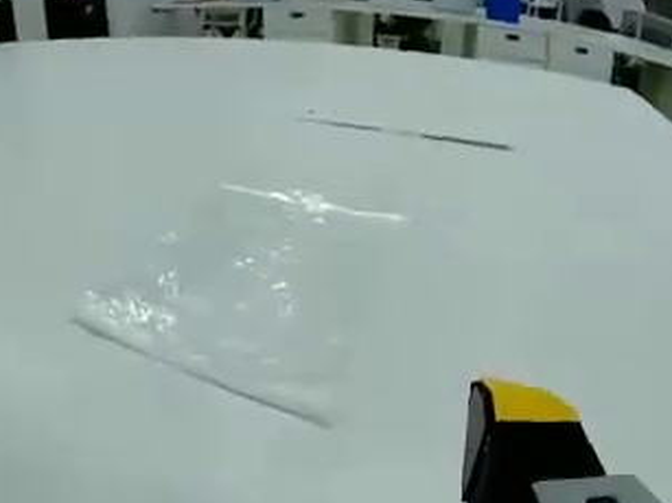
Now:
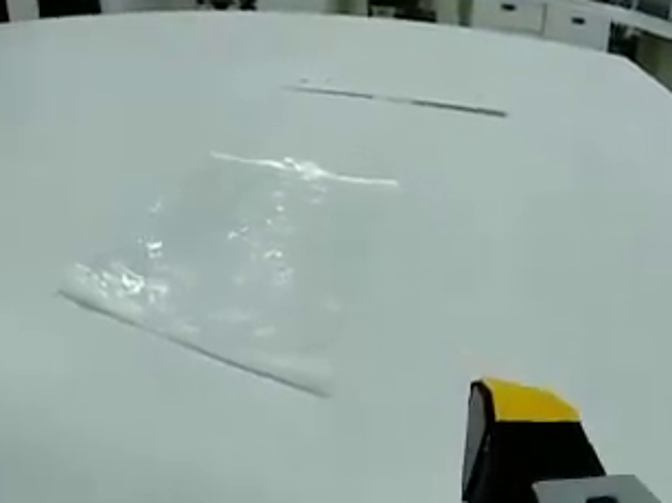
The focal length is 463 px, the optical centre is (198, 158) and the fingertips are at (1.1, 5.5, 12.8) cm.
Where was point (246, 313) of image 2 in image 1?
[252, 344]
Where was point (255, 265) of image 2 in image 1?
[261, 296]
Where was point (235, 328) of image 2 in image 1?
[241, 358]
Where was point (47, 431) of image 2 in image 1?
[51, 451]
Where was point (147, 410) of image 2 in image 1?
[153, 436]
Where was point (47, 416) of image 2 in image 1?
[51, 437]
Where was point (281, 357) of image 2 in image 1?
[285, 387]
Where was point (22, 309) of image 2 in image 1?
[30, 332]
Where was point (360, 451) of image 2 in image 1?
[359, 480]
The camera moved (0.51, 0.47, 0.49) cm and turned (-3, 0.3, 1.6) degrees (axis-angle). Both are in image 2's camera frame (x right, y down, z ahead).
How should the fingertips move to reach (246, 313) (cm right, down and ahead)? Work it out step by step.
In image 1: (252, 344)
Lens distortion: small
Without the rotation = (252, 344) rotated by (3, -0.3, -1.6) degrees = (253, 315)
Shift in x = 253 - 246 = 7 px, too small to triangulate
Estimated depth: about 24.8 cm
Right of the camera: about 2.7 cm
Down from the camera: about 8.7 cm
Offset = (right, down, depth) - fingertips = (2.7, 8.7, 24.8) - (1.1, 5.5, 12.8) = (1.6, 3.2, 12.0) cm
Between the fingers? no
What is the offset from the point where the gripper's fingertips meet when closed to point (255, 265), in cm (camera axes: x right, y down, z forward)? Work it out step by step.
In image 1: (261, 296)
Lens distortion: small
Without the rotation = (261, 296) rotated by (3, -0.3, -1.6) degrees = (261, 268)
Shift in x = 261 - 255 = 6 px, too small to triangulate
Estimated depth: about 28.6 cm
Right of the camera: about 3.6 cm
Down from the camera: about 6.8 cm
Offset = (right, down, depth) - fingertips = (3.6, 6.8, 28.6) - (1.1, 5.5, 12.8) = (2.5, 1.3, 15.8) cm
Between the fingers? no
